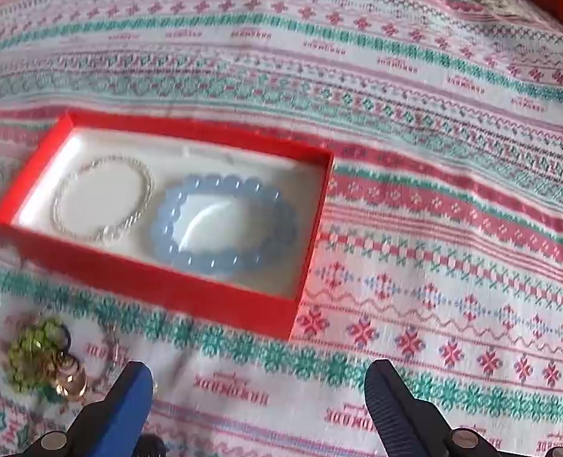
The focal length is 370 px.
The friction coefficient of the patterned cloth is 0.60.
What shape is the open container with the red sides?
Rectangular
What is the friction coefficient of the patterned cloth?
The friction coefficient of the patterned cloth is 0.60.
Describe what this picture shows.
Two dark gripper fingers are over a patterned red, green and white cloth, with a red-sided box holding two bracelets and more trinkets lying at the lower left.
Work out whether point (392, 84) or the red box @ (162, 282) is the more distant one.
point (392, 84)
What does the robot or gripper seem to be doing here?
It seems to be sorting or packing jewelry on a patterned cloth.
